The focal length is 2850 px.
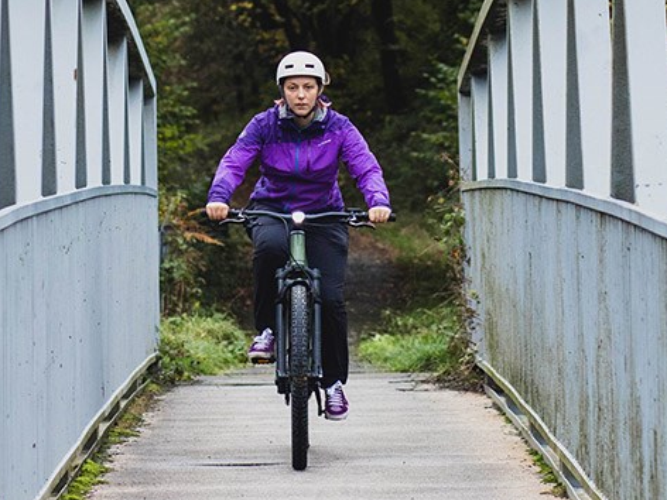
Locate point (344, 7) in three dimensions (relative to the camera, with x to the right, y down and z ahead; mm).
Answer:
(215, -4920, 57889)

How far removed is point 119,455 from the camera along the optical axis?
12943 mm

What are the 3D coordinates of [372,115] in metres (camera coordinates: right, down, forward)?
(0.86, -3.00, 63.40)

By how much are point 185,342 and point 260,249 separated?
9.03m

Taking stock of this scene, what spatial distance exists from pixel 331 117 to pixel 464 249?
571 cm

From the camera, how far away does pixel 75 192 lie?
38.2 ft

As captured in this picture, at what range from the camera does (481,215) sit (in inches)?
660

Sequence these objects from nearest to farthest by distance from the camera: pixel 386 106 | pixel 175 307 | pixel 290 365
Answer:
pixel 290 365
pixel 175 307
pixel 386 106

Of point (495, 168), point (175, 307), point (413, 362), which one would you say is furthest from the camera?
point (175, 307)

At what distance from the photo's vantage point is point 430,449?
516 inches

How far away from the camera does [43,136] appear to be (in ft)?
35.0

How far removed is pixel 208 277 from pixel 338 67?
811 inches

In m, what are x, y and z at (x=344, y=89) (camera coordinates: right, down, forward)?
(0.24, -3.57, 63.49)

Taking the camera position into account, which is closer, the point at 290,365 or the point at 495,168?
the point at 290,365

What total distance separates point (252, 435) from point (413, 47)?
49.5 m

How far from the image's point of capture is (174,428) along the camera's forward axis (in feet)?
48.0

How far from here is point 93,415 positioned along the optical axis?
12.4 m

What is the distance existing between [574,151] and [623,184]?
1731 millimetres

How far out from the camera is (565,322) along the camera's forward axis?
10.8 metres

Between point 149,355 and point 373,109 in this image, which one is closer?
point 149,355

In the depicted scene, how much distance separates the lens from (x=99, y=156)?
14.0 m

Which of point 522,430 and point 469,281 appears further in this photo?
point 469,281

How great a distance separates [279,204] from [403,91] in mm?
50012
